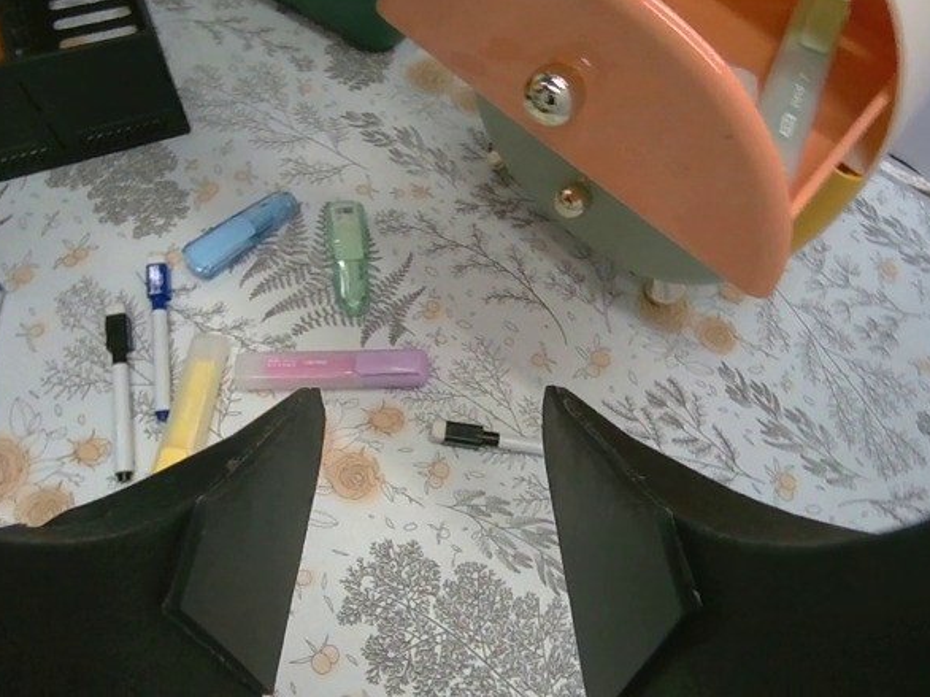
Drawing a vertical line through the pink highlighter at pixel (334, 367), how many of the small black-capped marker at pixel (475, 437) and the pink highlighter at pixel (334, 367) lie strictly to its left in the picture: one or none?
Answer: None.
If the pink highlighter at pixel (334, 367) and the small black-capped marker at pixel (475, 437) traded places, would the small black-capped marker at pixel (475, 437) end up to the right or left of the pink highlighter at pixel (334, 367)?
Answer: Left.
